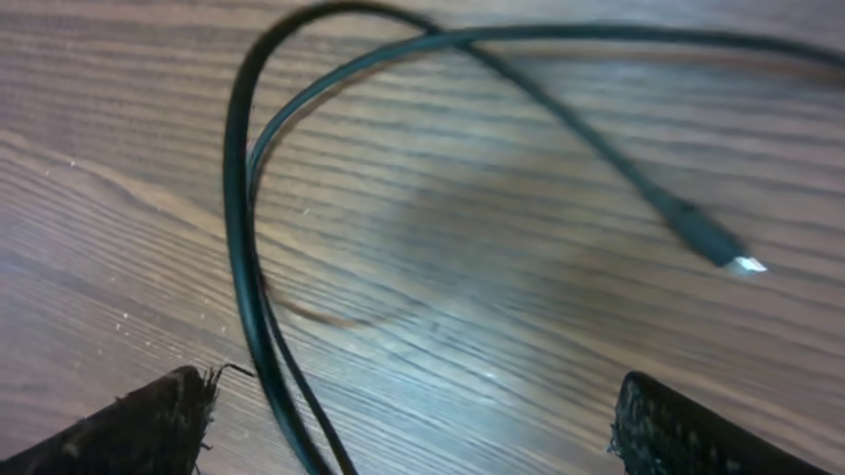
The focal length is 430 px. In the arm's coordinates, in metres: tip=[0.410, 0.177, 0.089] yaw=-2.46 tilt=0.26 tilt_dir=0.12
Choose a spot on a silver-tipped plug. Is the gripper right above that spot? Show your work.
Silver-tipped plug: pixel (743, 265)
Where the gripper would land: (469, 253)
Gap right in the image ≈ 0.104 m
Gap up in the image ≈ 0.004 m
Image right, in the arm's axes = (cos(yaw), sin(yaw)) = (cos(-2.46), sin(-2.46)) = (-0.777, -0.630)
Image up, in the arm's axes = (-sin(yaw), cos(yaw)) = (0.630, -0.777)
Move = gap right × image right + gap up × image up = 0.104 × (-0.777, -0.630) + 0.004 × (0.630, -0.777) = (-0.078, -0.069) m
New position = tip + move = (0.410, 0.177) + (-0.078, -0.069) = (0.332, 0.108) m
Length of the move = √((-0.078)² + (-0.069)²) = 0.104 m
Lined up (within 0.02 m)? 0.104 ≥ 0.02, so no
